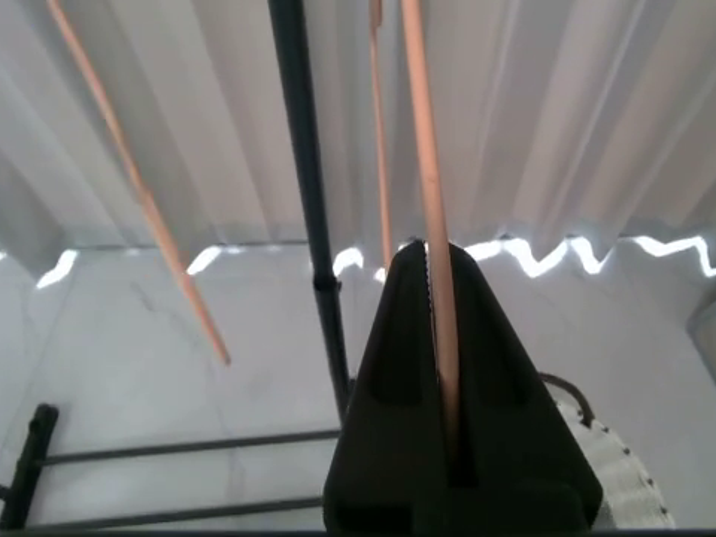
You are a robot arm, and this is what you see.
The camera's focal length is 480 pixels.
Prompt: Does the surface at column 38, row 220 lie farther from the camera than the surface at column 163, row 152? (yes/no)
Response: Yes

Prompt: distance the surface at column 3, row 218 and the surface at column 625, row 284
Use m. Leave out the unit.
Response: 1.67

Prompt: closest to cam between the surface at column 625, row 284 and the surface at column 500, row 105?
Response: surface at column 500, row 105

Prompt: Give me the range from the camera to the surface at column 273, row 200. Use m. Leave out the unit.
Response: 1.30

